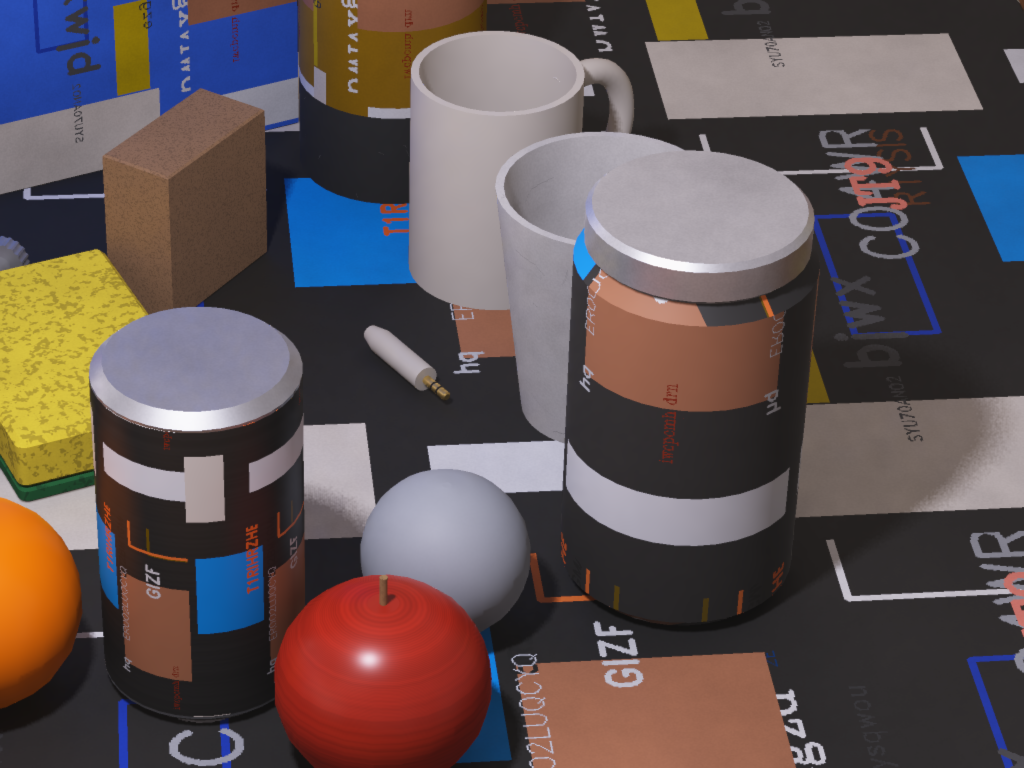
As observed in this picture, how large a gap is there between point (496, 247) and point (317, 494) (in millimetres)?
140

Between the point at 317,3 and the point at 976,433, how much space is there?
12.26 inches

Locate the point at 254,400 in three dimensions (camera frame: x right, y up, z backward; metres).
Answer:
(-0.078, -0.005, -0.977)

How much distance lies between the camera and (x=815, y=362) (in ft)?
4.001

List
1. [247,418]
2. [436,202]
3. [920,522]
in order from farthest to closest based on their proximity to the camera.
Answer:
[436,202] → [920,522] → [247,418]

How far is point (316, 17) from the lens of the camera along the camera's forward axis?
50.10 inches

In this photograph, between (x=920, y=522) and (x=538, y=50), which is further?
(x=538, y=50)

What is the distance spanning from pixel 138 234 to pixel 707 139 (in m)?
0.269

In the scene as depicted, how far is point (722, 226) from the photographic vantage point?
1022mm

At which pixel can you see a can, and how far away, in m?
[198,507], 0.986 m

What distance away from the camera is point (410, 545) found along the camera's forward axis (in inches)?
41.07

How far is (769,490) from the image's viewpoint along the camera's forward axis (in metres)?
1.060

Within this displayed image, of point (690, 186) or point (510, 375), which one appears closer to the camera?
point (690, 186)

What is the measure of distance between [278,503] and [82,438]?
0.150 m

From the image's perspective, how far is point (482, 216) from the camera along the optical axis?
4.000 ft

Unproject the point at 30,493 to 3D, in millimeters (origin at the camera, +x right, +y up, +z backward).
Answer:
(-169, -39, -1130)

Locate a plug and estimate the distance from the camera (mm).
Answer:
[403, 360], 1198 mm

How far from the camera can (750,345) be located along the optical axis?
1.019m

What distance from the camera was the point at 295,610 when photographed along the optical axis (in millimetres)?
1035
